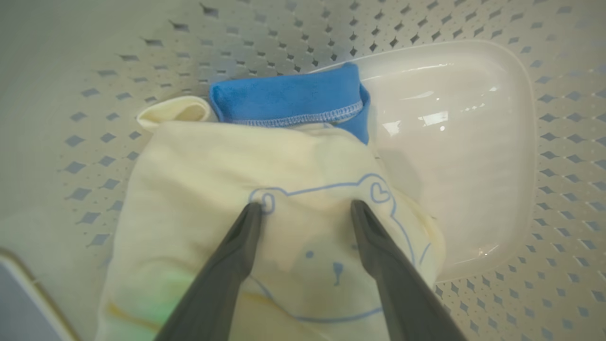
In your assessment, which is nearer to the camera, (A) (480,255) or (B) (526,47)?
(B) (526,47)

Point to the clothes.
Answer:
(227, 161)

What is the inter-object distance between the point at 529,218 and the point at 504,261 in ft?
0.107

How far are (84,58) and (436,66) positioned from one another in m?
0.192

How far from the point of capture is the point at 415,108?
6.12 inches

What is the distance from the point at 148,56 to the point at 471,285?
9.48 inches

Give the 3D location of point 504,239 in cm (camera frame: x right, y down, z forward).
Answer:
(13.8, 3.7, 15.2)

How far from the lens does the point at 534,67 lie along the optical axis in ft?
0.360

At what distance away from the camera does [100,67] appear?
0.106 metres

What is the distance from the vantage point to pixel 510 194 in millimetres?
146

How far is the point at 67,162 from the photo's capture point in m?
0.119

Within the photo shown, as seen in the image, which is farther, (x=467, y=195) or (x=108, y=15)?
(x=467, y=195)

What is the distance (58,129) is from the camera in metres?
0.113

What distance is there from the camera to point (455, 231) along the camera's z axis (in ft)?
0.559

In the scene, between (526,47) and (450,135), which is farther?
(450,135)

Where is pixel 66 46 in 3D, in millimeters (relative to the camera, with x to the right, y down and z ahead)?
(-97, -57, 88)

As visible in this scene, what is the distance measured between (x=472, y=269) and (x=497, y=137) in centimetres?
9.3

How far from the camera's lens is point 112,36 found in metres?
0.095
